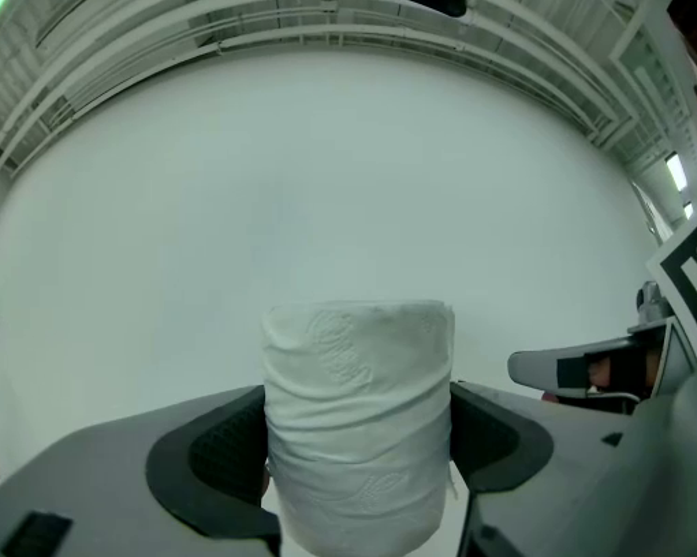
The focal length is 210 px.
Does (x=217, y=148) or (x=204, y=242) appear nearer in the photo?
(x=204, y=242)

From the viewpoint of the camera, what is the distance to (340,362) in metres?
0.069

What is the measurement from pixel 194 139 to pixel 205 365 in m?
0.605

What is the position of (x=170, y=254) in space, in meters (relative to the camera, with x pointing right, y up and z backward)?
(-0.344, 0.049, -0.331)

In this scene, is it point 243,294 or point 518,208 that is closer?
point 243,294

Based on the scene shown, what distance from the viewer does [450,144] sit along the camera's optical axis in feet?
1.654

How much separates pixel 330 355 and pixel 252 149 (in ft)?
1.809

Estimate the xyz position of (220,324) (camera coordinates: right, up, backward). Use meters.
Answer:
(-0.204, -0.071, -0.296)

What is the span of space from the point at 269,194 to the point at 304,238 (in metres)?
0.129

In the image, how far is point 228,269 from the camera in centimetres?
32.7

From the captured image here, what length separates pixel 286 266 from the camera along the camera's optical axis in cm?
33.4

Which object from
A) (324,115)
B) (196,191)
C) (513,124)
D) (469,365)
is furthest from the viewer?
(513,124)

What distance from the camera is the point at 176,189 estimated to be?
1.270 feet

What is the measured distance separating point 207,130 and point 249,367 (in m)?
0.661

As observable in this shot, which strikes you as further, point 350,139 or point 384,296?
point 350,139

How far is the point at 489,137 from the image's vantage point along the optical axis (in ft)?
1.841

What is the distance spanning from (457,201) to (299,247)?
354mm

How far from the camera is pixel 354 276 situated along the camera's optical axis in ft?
1.094

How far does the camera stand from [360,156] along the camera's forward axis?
0.442 m

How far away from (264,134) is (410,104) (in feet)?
1.630

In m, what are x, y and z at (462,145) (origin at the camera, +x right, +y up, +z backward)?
(0.336, 0.403, -0.510)

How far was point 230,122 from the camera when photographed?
1.590 ft

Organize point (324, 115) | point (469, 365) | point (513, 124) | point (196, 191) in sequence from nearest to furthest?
1. point (469, 365)
2. point (196, 191)
3. point (324, 115)
4. point (513, 124)
